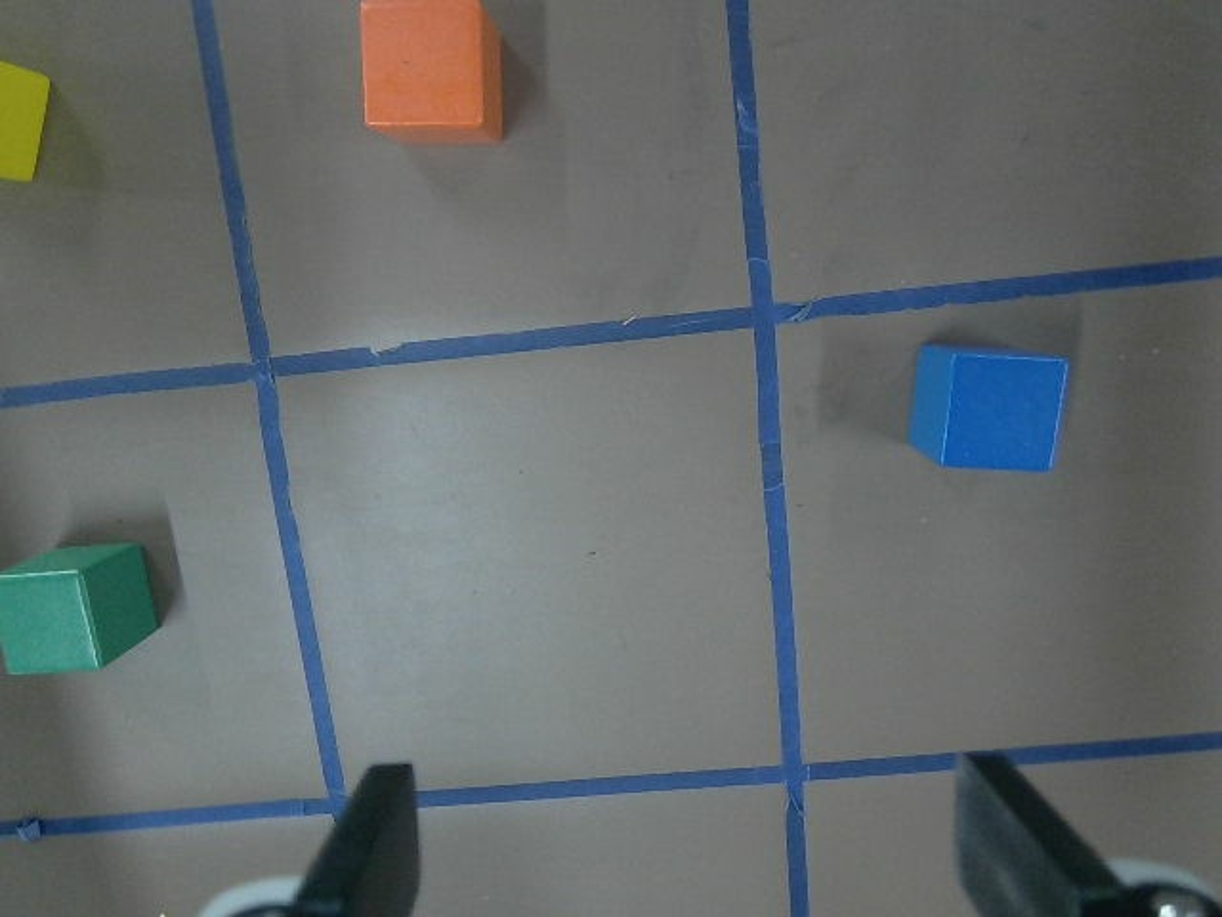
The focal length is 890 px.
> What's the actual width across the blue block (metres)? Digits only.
0.064
